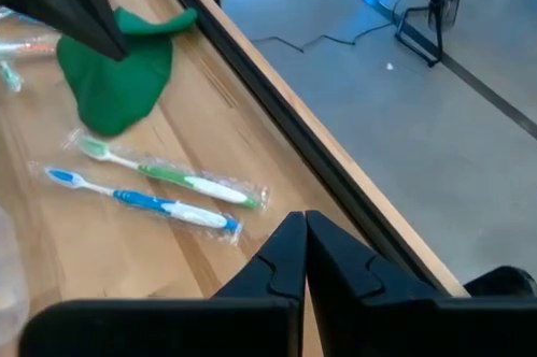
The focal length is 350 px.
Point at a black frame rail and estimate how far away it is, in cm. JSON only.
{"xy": [370, 222], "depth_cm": 29.9}
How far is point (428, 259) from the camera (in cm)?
28.6
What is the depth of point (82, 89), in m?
0.376
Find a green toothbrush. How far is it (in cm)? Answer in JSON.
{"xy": [93, 146], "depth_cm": 34.4}
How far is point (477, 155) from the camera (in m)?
1.442
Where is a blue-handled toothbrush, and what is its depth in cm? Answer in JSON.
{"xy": [184, 212], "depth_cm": 30.4}
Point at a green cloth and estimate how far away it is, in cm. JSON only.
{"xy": [116, 87], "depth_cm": 35.6}
